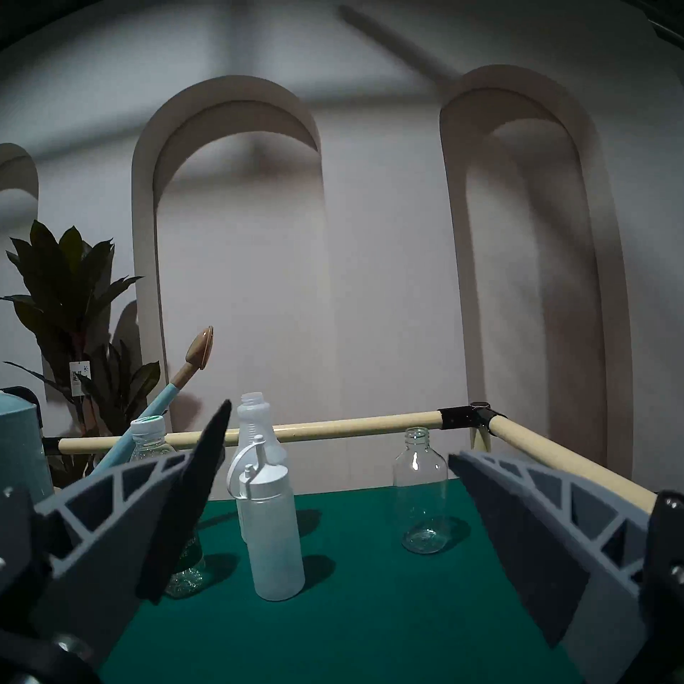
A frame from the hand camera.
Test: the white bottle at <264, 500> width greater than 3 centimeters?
Yes
